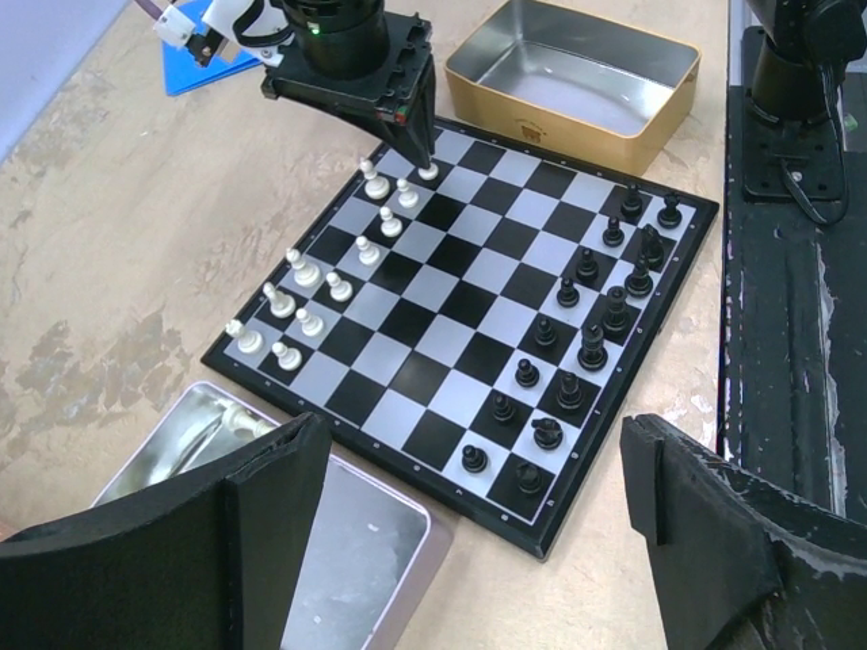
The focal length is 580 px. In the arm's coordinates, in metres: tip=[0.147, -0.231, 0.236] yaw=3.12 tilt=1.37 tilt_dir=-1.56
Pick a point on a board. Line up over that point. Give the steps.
Board: pixel (421, 344)
Where the gripper would land: (558, 569)
Offset right in the image: about -0.086 m
Offset up in the image: about 0.144 m
Image right, in the arm's axes = (cos(yaw), sin(yaw)) = (cos(3.12), sin(3.12)) = (-1.000, 0.022)
Image up, in the arm's axes = (-sin(yaw), cos(yaw)) = (-0.022, -1.000)
Move = offset right * image right + offset up * image up = -0.086 * (-1.000, 0.022) + 0.144 * (-0.022, -1.000) = (0.083, -0.146) m
Target = tip + move = (0.147, -0.231) + (0.083, -0.146) = (0.230, -0.377) m
Length of the move = sqrt(0.083^2 + (-0.146)^2) = 0.168 m
Lined up already (within 0.02 m)? 0.168 >= 0.02, so no
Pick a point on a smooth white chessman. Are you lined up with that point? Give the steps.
Smooth white chessman: pixel (390, 224)
Where the gripper would land: (558, 569)
Offset right in the image: about -0.116 m
Offset up in the image: about 0.248 m
Image right, in the arm's axes = (cos(yaw), sin(yaw)) = (cos(3.12), sin(3.12)) = (-1.000, 0.022)
Image up, in the arm's axes = (-sin(yaw), cos(yaw)) = (-0.022, -1.000)
Move = offset right * image right + offset up * image up = -0.116 * (-1.000, 0.022) + 0.248 * (-0.022, -1.000) = (0.111, -0.251) m
Target = tip + move = (0.147, -0.231) + (0.111, -0.251) = (0.258, -0.482) m
Length of the move = sqrt(0.111^2 + (-0.251)^2) = 0.274 m
Lined up (within 0.02 m)? 0.274 >= 0.02, so no
